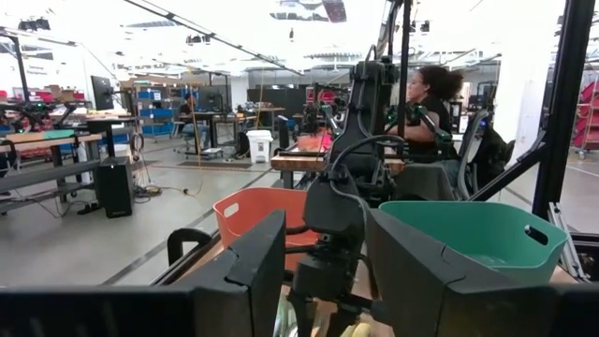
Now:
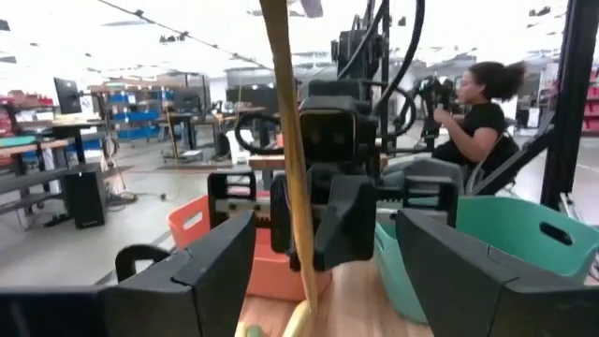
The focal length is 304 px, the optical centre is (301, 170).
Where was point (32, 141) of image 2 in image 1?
[71, 135]
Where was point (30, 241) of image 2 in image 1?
[66, 226]
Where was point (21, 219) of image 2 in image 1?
[58, 206]
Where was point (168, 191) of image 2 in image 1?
[189, 186]
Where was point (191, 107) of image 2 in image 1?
[213, 105]
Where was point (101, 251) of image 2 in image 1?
[129, 239]
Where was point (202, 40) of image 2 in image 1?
[227, 42]
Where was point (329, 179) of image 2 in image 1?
[347, 183]
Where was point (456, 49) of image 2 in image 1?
[480, 54]
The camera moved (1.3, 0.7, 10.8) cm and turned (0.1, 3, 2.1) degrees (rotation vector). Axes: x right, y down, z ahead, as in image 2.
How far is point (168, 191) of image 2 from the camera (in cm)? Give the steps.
Match in image 1: (189, 186)
Lens distortion: small
Corrected for the turn = (189, 186) rotated by (-0.1, -3, -2.1) degrees = (171, 191)
Disparity in x = 171 - 168 = 3 px, too small to triangulate
Depth by eye ~ 421.7 cm
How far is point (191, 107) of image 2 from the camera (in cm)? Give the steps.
Match in image 1: (213, 105)
Lens distortion: small
Corrected for the turn = (213, 105) rotated by (-0.1, -3, -2.1) degrees = (193, 108)
Disparity in x = 193 - 191 = 2 px, too small to triangulate
Depth by eye ~ 555.0 cm
